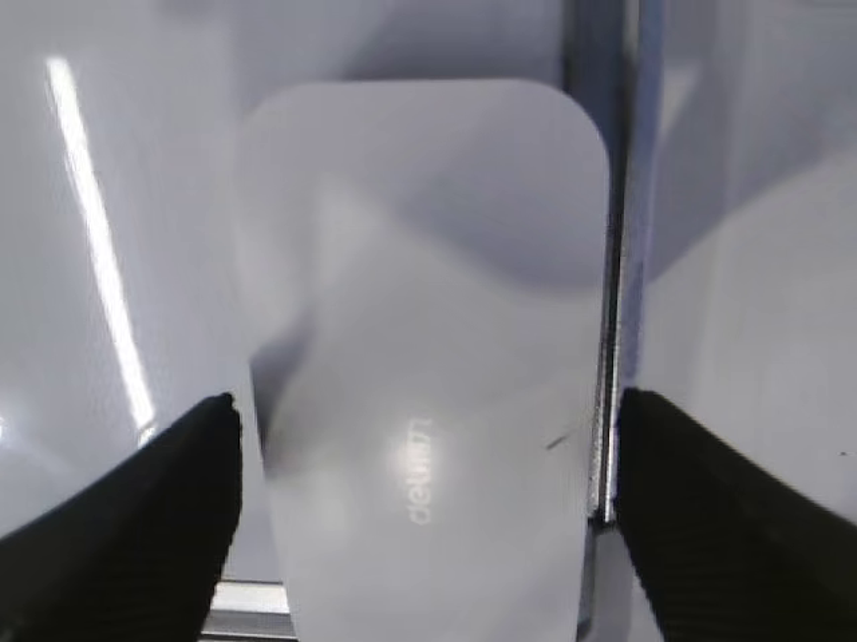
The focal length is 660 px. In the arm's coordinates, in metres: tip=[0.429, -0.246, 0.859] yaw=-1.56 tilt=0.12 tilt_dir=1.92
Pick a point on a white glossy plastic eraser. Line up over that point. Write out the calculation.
White glossy plastic eraser: at (422, 361)
Spot straight below the gripper: (425, 434)
Error right in the picture ≈ 0.000 m
Error up in the picture ≈ 0.017 m
Picture right, in the arm's axes = (cos(yaw), sin(yaw)) = (cos(-1.56), sin(-1.56)) = (0.011, -1.000)
Picture up, in the arm's axes = (-sin(yaw), cos(yaw)) = (1.000, 0.011)
Move = error right × picture right + error up × picture up = 0.000 × (0.011, -1.000) + 0.017 × (1.000, 0.011) = (0.017, 0.000) m
Goal = tip + move = (0.429, -0.246) + (0.017, 0.000) = (0.446, -0.246) m
Length of the move = √(0.017² + 0.000²) = 0.017 m
Already lined up (within 0.02 m)? 0.017 < 0.02, so yes
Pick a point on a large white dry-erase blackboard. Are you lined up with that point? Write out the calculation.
Large white dry-erase blackboard: at (617, 266)
Spot straight below the gripper: (425, 434)
Error right in the picture ≈ 0.036 m
Error up in the picture ≈ 0.024 m
Picture right, in the arm's axes = (cos(yaw), sin(yaw)) = (cos(-1.56), sin(-1.56)) = (0.011, -1.000)
Picture up, in the arm's axes = (-sin(yaw), cos(yaw)) = (1.000, 0.011)
Move = error right × picture right + error up × picture up = 0.036 × (0.011, -1.000) + 0.024 × (1.000, 0.011) = (0.024, -0.036) m
Goal = tip + move = (0.429, -0.246) + (0.024, -0.036) = (0.453, -0.282) m
Length of the move = √(0.024² + (-0.036)²) = 0.043 m
Lined up (within 0.02 m)? 0.043 ≥ 0.02, so no
